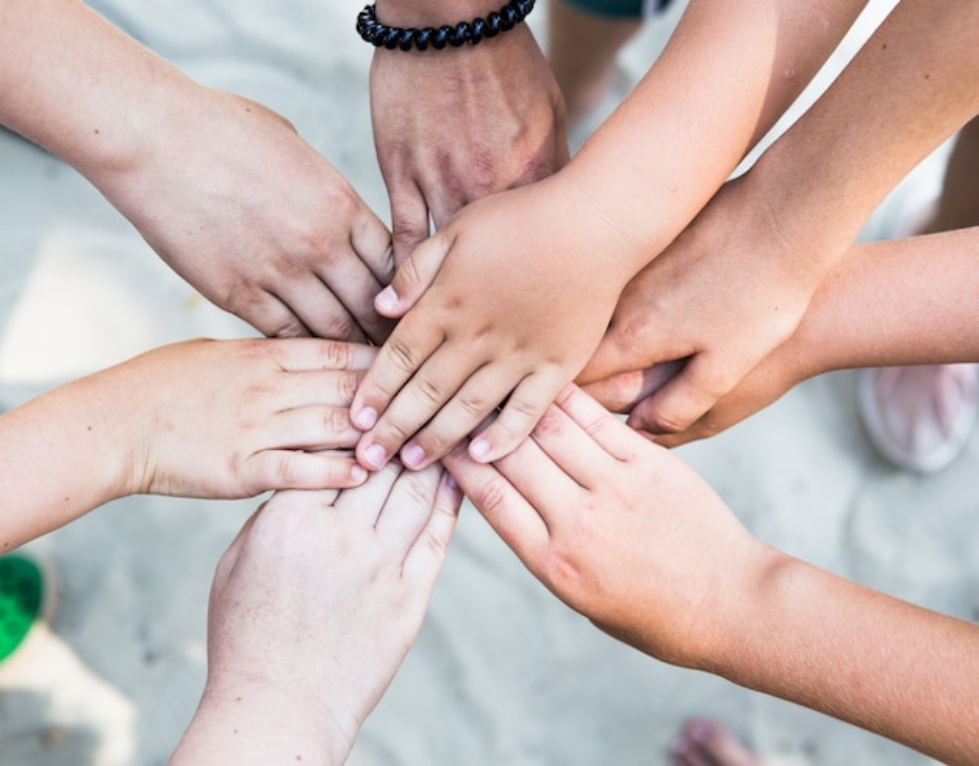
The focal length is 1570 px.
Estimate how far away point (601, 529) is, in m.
0.800
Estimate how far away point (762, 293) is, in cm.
78.8
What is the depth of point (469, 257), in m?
0.774
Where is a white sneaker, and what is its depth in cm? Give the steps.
Location: (920, 411)
Opposite edges: (860, 415), (978, 408)
Size in the image = sqrt((978 - 860)**2 + (415 - 408)**2) = 118 px
Actual size ~ 8.0 cm
Depth = focal length * actual size / size in the image = 1570 * 8.0 / 118 = 106.4 cm
